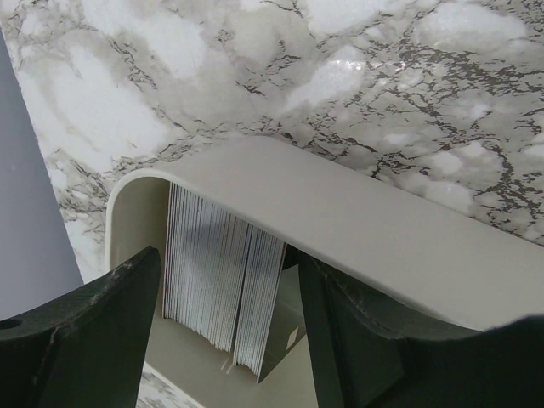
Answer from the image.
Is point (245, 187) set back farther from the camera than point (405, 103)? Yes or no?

No.

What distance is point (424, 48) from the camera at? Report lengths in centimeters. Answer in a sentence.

I'd estimate 14.4 cm.

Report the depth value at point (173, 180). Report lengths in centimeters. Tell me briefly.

Close to 12.3 cm.

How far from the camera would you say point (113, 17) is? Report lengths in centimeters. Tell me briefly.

20.8 cm, roughly.

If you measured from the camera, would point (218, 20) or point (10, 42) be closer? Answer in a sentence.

It looks like point (218, 20) is nearer.

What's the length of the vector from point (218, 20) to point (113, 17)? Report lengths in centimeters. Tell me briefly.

approx 7.4 cm

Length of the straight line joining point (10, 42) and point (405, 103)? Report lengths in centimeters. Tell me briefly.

Around 27.9 cm, point to point.

